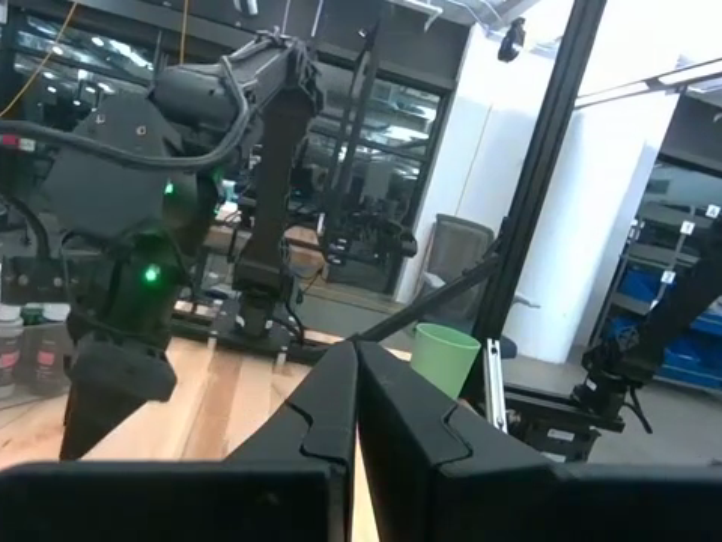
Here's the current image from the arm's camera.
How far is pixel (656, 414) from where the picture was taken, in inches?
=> ~161.6 in
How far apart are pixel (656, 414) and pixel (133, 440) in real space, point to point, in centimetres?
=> ~460.1 cm
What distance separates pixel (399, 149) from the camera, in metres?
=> ~4.235 m
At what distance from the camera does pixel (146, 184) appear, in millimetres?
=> ~244 mm
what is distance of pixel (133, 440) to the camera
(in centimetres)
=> ~43.7 cm
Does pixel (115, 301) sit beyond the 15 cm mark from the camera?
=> Yes
